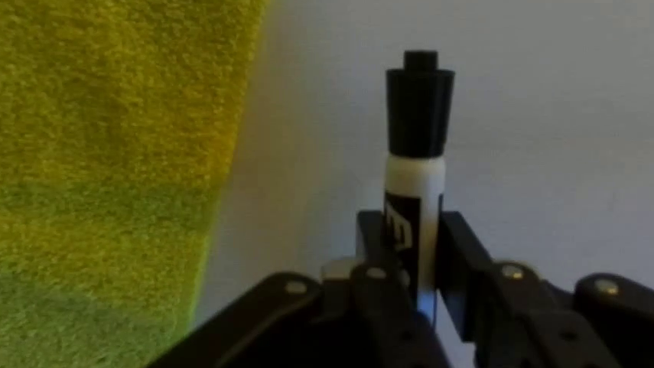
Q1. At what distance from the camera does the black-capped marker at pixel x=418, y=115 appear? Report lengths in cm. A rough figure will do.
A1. Roughly 14 cm.

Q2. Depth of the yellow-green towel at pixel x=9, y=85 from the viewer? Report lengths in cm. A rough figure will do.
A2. Roughly 17 cm.

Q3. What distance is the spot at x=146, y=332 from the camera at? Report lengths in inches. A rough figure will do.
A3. Roughly 8 in.

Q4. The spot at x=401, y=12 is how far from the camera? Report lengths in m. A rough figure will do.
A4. Roughly 0.18 m.

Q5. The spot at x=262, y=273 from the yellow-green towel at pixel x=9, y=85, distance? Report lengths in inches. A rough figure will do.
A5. Roughly 4 in.

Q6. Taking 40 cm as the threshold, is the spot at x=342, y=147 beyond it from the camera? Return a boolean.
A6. False

